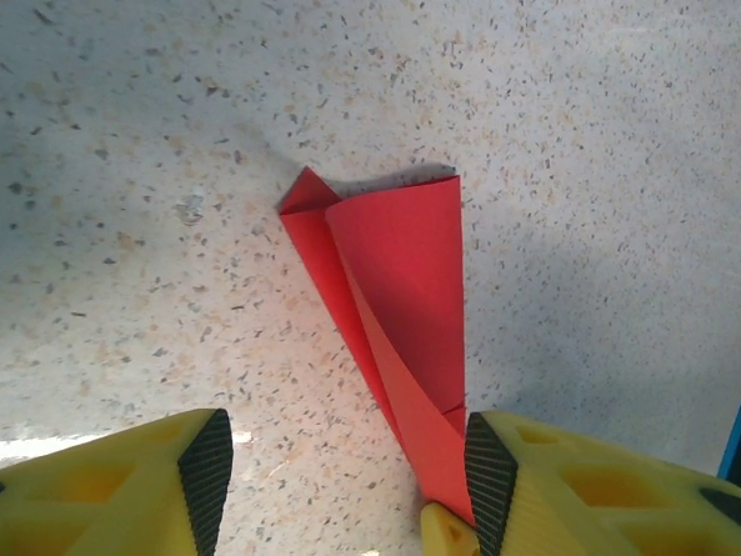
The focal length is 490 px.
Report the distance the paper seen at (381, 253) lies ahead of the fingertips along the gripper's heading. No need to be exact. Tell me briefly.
Something like 9 cm.

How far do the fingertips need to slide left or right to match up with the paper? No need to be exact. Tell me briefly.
Looks like 1 cm to the right.

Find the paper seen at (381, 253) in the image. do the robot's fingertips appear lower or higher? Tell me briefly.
In the image, the robot's fingertips appear lower than the paper seen at (381, 253).

